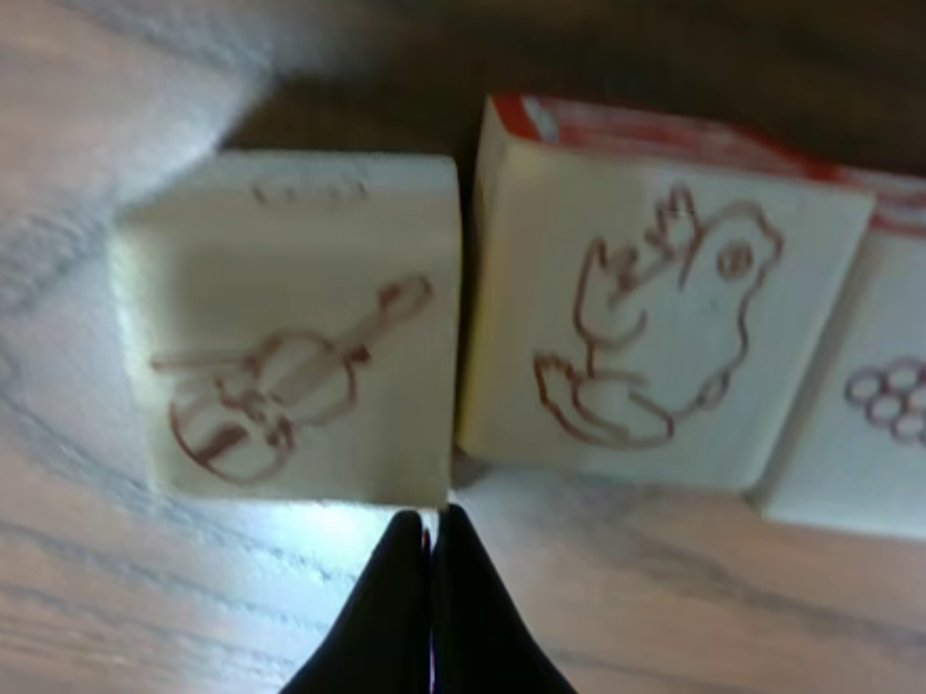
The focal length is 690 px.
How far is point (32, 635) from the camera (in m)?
0.12
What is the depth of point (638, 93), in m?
0.08
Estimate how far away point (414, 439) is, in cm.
6.6
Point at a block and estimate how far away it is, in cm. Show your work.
Location: (285, 264)
Endpoints: (120, 319), (457, 332)
Apparent size = √((457 − 120)² + (332 − 319)²) = 337 px
True size ≈ 3.0 cm
Distance = focal length × true size / apparent size = 690 × 3.0 / 337 = 6.1 cm
